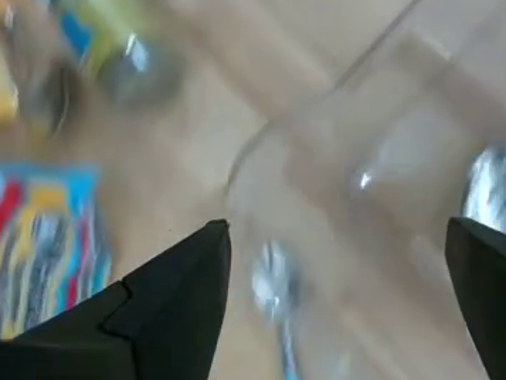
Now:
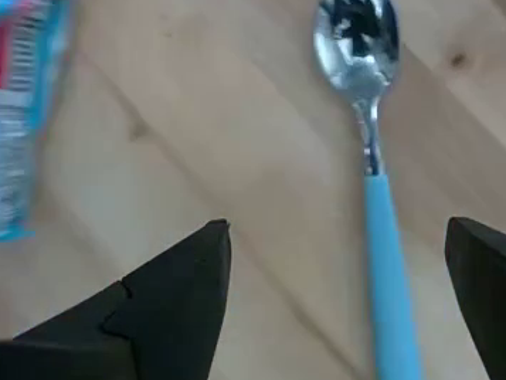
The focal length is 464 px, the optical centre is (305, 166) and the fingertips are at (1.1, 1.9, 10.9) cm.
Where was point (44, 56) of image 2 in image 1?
[95, 285]
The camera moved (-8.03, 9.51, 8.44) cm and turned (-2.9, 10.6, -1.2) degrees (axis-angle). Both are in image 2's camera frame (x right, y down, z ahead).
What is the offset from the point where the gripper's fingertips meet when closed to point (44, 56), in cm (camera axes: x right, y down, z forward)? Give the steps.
In image 1: (95, 285)
Lens distortion: small
Without the rotation = (95, 285) rotated by (2.9, -10.6, 1.2) degrees = (-18, 266)
Disparity in y = 266 - 56 = 210 px
Pixels from centre = 266 - 166 = 100 px
Depth = (focal length * move down - pixels from centre * move ahead) / disparity = (464 * 9.51 - 100 * 8.44) / 210 = (4412.64 - 844) / 210 = 3568.64 / 210 = 17.0 cm
Right of the camera = (x - centre x) * depth / focal length = (44 - 305) * 17.0 / 464 = -9.6 cm
Down from the camera = (y - centre y) * depth / focal length = (56 - 166) * 17.0 / 464 = -4.0 cm
From the fingertips = (right, down, depth) - fingertips = (-9.6, -4.0, 17.0) - (1.1, 1.9, 10.9) = (-10.7, -5.9, 6.1) cm
Is that point where the fingertips would close? no
